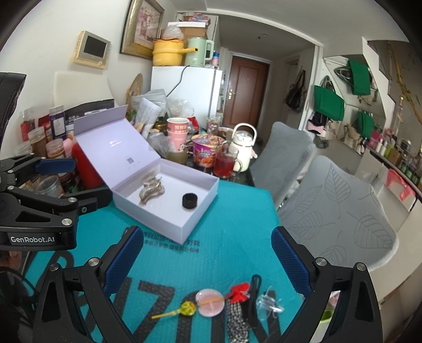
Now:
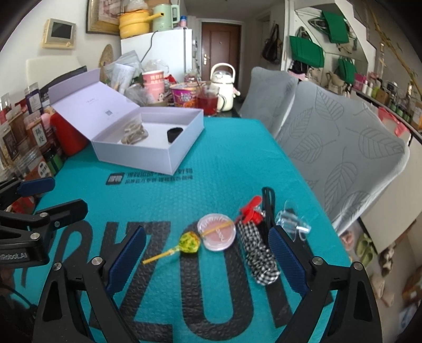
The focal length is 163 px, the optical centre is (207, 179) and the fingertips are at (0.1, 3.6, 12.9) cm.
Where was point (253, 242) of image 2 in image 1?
[234, 316]
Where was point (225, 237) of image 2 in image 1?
[215, 308]
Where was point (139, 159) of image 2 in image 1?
[154, 222]
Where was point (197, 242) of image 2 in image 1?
[194, 310]
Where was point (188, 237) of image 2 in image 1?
[187, 305]
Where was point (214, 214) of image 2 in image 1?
[210, 289]
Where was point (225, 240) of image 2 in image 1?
[215, 310]
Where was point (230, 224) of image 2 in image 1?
[220, 299]
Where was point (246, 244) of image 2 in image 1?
[229, 317]
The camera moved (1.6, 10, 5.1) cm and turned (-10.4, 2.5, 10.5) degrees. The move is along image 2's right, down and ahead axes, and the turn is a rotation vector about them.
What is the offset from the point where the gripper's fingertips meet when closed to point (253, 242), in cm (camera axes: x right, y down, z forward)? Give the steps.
Match in image 1: (234, 316)
Lens distortion: too large to triangulate
Depth: about 18.2 cm
Right of the camera: about 5.6 cm
Down from the camera: about 7.6 cm
Offset = (right, down, depth) - fingertips = (5.6, 7.6, 18.2) - (0.1, 3.6, 12.9) = (5.5, 4.0, 5.3) cm
Between the fingers? no
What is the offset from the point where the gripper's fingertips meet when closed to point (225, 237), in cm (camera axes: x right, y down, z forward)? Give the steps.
Match in image 1: (215, 308)
Lens distortion: too large to triangulate
Depth: about 20.4 cm
Right of the camera: about 2.4 cm
Down from the camera: about 7.6 cm
Offset = (right, down, depth) - fingertips = (2.4, 7.6, 20.4) - (0.1, 3.6, 12.9) = (2.3, 4.0, 7.5) cm
Between the fingers? no
